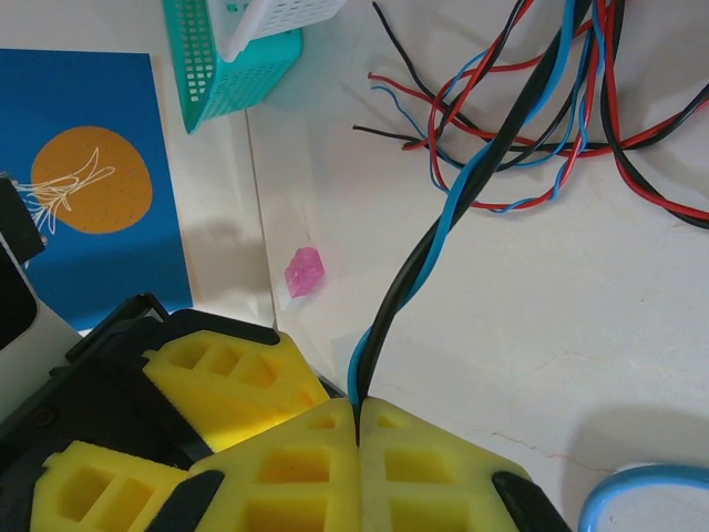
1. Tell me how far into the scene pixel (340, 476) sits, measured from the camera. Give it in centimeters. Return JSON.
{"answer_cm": 6.3}
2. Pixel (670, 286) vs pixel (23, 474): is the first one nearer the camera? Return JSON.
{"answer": false}
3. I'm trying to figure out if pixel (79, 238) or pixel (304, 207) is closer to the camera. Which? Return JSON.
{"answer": "pixel (304, 207)"}
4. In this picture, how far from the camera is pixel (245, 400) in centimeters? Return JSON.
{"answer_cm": 11.4}
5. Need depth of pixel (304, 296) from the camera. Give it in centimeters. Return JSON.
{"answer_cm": 61.9}
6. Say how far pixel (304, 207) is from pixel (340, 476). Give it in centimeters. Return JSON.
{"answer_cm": 50.9}
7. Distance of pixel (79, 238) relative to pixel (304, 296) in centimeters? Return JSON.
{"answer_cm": 36.1}
